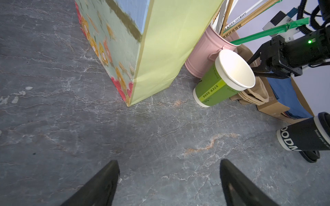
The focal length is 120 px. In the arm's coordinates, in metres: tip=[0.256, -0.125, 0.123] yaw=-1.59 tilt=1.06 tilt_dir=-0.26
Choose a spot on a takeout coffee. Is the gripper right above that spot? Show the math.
Takeout coffee: pixel (303, 137)
Going straight down, the gripper lands at: (137, 173)
Offset right in the picture ≈ 0.411 m
Offset up in the picture ≈ 0.074 m
Picture right, in the arm's axes = (cos(yaw), sin(yaw)) = (cos(-1.59), sin(-1.59)) = (-0.019, -1.000)
Picture up, in the arm's axes = (-sin(yaw), cos(yaw)) = (1.000, -0.019)
Move = offset right · picture right + offset up · picture up = 0.411 · (-0.019, -1.000) + 0.074 · (1.000, -0.019) = (0.066, -0.412) m
New position = tip + move = (0.256, -0.125) + (0.066, -0.412) = (0.322, -0.537) m
Length of the move = √(0.066² + (-0.412)²) = 0.417 m
Lined up (within 0.02 m)? 0.417 ≥ 0.02, so no
